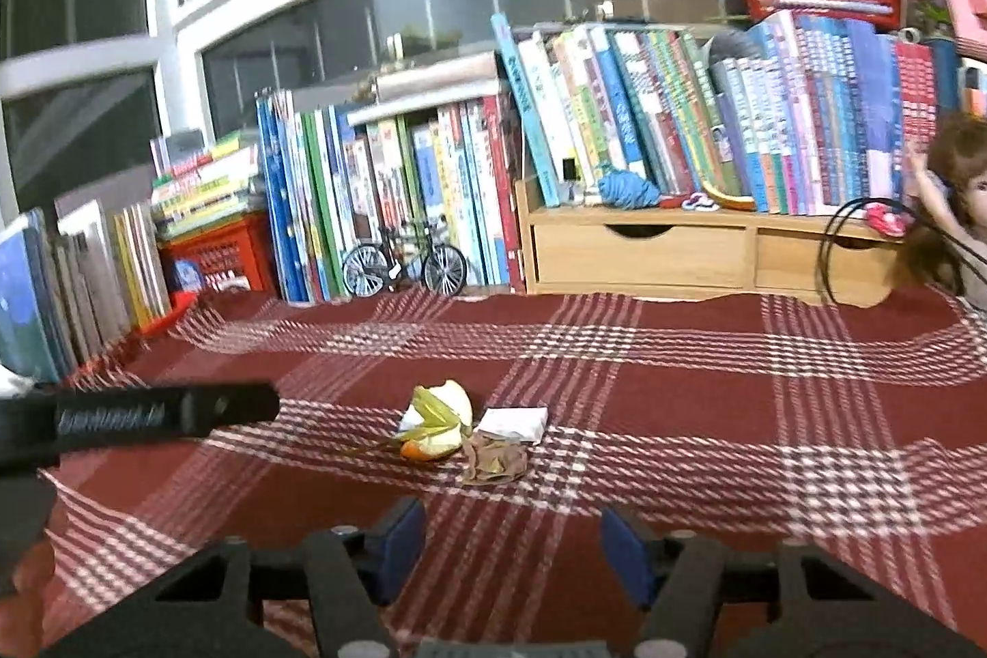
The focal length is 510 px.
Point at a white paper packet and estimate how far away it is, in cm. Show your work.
Position in the image: (515, 423)
Opposite edges: (482, 417), (546, 426)
Size in pixels = √((546 − 482)² + (426 − 417)²) = 65 px
Physical size ≈ 4.3 cm
Depth = focal length × physical size / size in pixels = 510 × 4.3 / 65 = 33.7 cm
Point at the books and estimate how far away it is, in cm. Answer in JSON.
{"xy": [398, 176], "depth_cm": 58.8}
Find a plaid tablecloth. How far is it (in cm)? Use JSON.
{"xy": [725, 388], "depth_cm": 34.0}
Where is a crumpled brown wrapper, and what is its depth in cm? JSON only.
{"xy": [493, 461], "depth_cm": 29.9}
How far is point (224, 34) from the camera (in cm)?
68.5
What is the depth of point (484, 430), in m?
0.320
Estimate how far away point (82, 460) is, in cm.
34.3
